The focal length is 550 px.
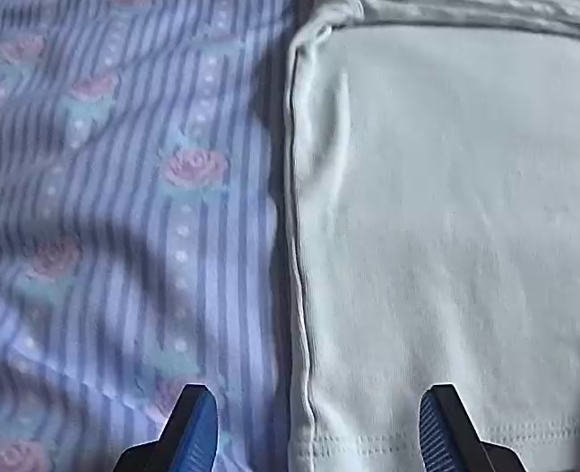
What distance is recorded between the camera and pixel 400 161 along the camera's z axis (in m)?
0.206

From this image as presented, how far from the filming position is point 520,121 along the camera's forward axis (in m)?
0.224

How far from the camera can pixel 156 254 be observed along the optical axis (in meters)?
0.176

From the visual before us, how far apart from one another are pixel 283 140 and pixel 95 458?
13.4cm

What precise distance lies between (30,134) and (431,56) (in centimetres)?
18.5

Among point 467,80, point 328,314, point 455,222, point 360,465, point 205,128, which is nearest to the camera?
point 360,465

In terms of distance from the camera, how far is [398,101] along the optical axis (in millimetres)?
227

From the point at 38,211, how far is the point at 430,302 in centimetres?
14.4

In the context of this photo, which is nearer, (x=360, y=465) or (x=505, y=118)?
(x=360, y=465)

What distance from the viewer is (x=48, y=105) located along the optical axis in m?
0.222

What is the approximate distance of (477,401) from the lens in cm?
16.0

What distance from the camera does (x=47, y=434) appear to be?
0.134 m

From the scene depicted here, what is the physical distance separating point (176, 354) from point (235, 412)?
0.025 metres

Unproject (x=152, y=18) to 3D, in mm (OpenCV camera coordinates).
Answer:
(-72, -113, 265)

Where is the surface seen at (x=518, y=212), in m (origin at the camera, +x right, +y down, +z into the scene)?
(0.086, -0.010, 0.196)

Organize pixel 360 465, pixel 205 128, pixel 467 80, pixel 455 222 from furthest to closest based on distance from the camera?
pixel 467 80, pixel 205 128, pixel 455 222, pixel 360 465

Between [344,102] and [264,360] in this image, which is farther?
[344,102]

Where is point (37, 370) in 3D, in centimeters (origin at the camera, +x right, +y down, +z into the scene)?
(-7.7, 4.0, 15.1)

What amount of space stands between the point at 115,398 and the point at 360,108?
147 mm

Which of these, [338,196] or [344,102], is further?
[344,102]

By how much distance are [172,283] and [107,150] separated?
0.068 metres

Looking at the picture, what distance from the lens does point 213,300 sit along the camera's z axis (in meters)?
0.169

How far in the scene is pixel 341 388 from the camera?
157 mm
